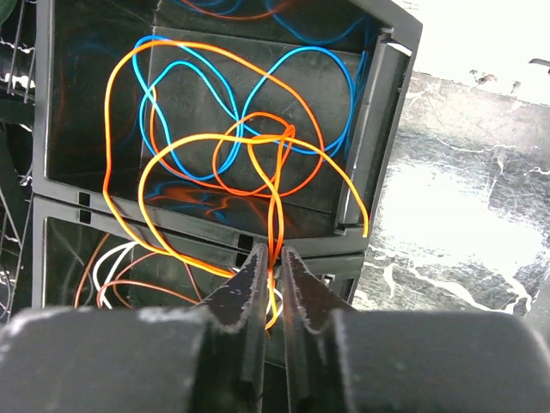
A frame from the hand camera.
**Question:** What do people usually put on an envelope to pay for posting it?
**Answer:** A postage stamp

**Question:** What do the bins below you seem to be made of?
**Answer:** They seem to be made of shiny black plastic.

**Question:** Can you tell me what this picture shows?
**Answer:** A dark gripper is holding an orange cable above black bins that contain loose coloured cables, beside a grey marbled surface.

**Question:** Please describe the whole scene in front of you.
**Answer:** Two black bins sit next to each other on a grey surface with white marble-like veins. One holds looping blue and orange cables, and the other holds brown and white ones. My gripper's dark fingers reach in from the bottom of the view, with orange cable between their tips.

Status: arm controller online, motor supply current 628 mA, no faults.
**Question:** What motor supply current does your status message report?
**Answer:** 628 mA

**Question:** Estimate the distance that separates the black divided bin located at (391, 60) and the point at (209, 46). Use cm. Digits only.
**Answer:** 12.0

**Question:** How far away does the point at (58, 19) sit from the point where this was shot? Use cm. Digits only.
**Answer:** 17.0

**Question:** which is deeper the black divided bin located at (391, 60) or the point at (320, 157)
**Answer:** point at (320, 157)

